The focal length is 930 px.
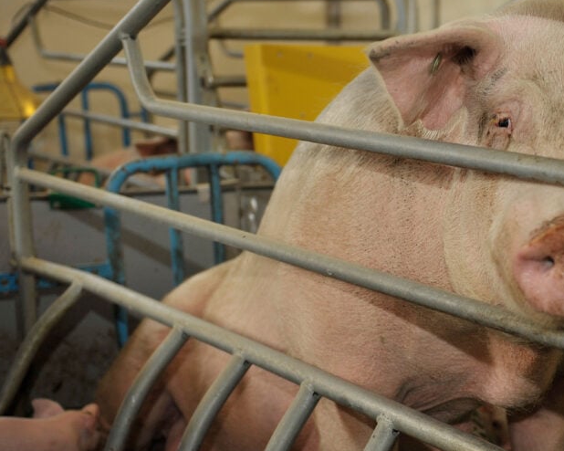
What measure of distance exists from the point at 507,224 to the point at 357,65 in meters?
2.49

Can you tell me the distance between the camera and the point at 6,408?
2.65 metres

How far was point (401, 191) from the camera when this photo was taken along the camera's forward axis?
69.4 inches

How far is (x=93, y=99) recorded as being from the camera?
7.11m

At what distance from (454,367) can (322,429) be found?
32 cm

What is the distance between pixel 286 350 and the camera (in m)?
2.06

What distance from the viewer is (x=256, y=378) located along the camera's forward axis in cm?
219

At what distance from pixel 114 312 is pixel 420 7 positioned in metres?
3.35

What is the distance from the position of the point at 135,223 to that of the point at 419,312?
5.42 ft

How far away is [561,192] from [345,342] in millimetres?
693

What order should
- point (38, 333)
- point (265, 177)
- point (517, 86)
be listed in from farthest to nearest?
point (265, 177) > point (38, 333) > point (517, 86)

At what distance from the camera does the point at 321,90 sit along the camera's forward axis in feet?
12.7

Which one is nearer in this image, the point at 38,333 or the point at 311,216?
the point at 311,216

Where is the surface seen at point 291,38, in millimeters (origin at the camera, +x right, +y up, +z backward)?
(44, 826, -4184)

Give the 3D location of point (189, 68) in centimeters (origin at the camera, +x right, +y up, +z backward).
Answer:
(-37, 64, -383)

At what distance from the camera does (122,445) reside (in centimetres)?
227

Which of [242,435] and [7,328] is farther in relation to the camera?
[7,328]

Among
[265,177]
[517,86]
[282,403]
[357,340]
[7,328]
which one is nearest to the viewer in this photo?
[517,86]

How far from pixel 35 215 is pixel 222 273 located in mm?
885

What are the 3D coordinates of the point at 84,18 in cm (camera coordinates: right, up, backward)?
(-143, 149, -692)

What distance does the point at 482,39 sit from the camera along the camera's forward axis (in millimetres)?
1452

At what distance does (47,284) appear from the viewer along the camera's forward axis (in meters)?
3.06

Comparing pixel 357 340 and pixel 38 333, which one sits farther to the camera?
pixel 38 333
